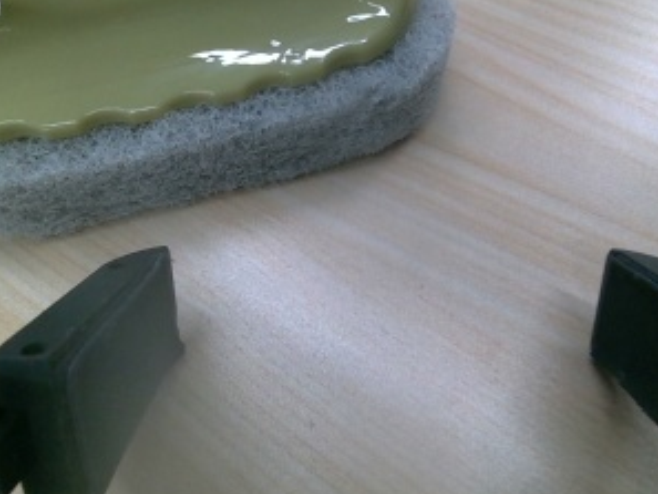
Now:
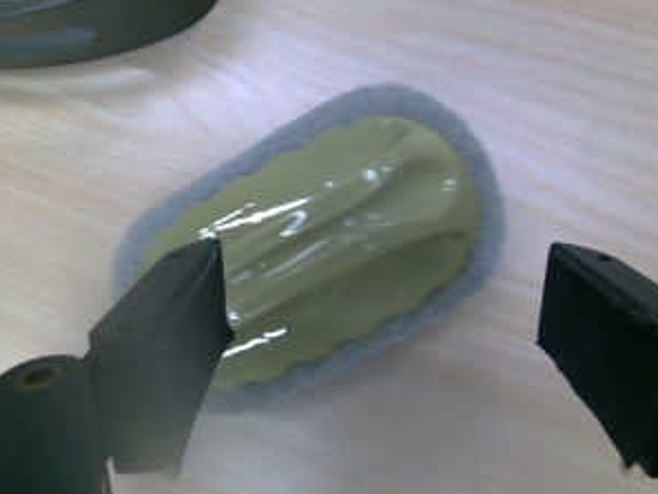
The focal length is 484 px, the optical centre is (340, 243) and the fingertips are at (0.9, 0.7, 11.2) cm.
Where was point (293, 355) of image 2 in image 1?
[100, 99]
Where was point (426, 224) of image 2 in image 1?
out of view
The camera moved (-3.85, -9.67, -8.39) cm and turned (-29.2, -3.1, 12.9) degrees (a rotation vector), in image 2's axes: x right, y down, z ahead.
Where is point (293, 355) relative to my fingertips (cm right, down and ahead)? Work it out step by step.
Match in image 1: (100, 99)
Lens distortion: small
Corrected for the turn = (100, 99) rotated by (29.2, 3.1, -12.9) degrees = (-3, -154)
Parallax in y = -154 - 355 = -509 px
Pixels from centre = -154 - 243 = -397 px
Depth = (focal length * move down - pixels from centre * move ahead) / parallax = (484 * (-9.67) - (-397) * (-8.39)) / (-509) = (-4680.28 - 3330.83) / (-509) = -8011.11 / (-509) = 15.7 cm
Right of the camera = (x - centre x) * depth / focal length = (293 - 340) * 15.7 / 484 = -1.5 cm
Down from the camera = (y - centre y) * depth / focal length = (355 - 243) * 15.7 / 484 = 3.6 cm
Offset = (right, down, depth) - fingertips = (-1.5, 3.6, 15.7) - (0.9, 0.7, 11.2) = (-2.4, 2.9, 4.5) cm
If I closed now, would that point be between the fingertips? no
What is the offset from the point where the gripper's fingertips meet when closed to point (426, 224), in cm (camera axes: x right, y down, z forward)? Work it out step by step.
Match in image 1: out of view, so can't triangulate
Estimated depth: about 14.5 cm
Right of the camera = (x - centre x) * depth / focal length = (426 - 340) * 14.5 / 484 = 2.6 cm
Down from the camera = (y - centre y) * depth / focal length = (224 - 243) * 14.5 / 484 = -0.6 cm
Offset = (right, down, depth) - fingertips = (2.6, -0.6, 14.5) - (0.9, 0.7, 11.2) = (1.7, -1.3, 3.3) cm
If I closed now, would that point be between the fingertips? no
